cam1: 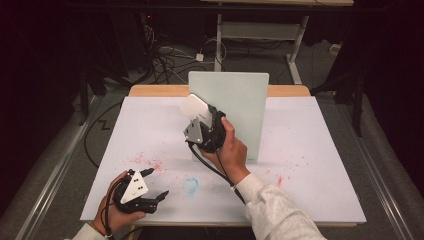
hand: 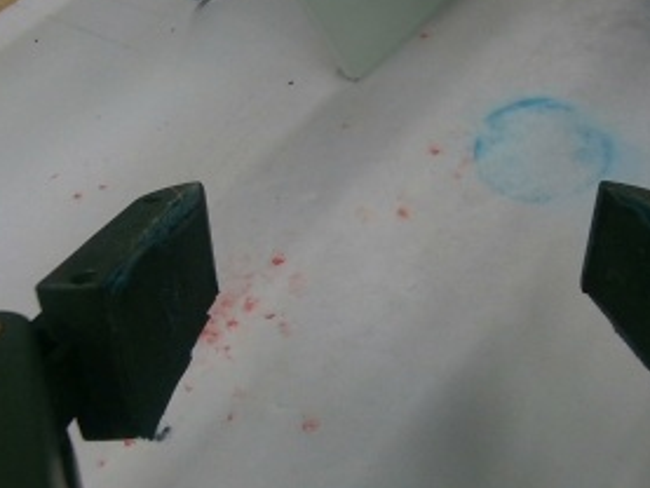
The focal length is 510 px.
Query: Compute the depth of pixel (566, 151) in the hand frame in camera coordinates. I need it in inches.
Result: roughly 6 inches
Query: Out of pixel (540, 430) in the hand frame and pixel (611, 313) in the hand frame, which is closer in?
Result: pixel (611, 313) in the hand frame
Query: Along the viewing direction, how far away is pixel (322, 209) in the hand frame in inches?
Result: roughly 7 inches
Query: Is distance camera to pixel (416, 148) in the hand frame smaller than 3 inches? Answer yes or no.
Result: no
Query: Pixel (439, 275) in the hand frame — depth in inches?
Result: roughly 6 inches
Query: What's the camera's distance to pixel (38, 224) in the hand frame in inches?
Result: roughly 9 inches
